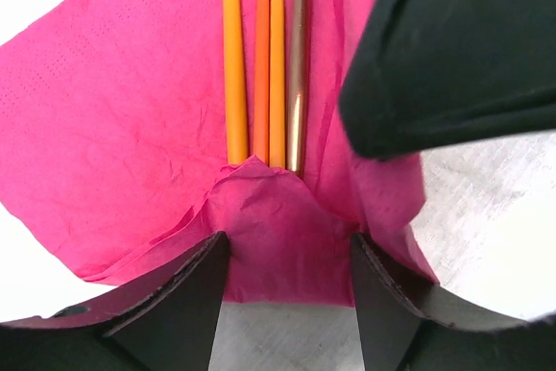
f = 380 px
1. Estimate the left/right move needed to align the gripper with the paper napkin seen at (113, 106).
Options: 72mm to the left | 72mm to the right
72mm to the left
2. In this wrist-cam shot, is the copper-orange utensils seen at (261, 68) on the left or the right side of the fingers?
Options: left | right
left
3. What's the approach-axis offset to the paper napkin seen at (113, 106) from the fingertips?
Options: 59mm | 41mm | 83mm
41mm
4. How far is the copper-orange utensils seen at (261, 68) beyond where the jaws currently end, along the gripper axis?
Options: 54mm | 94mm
54mm
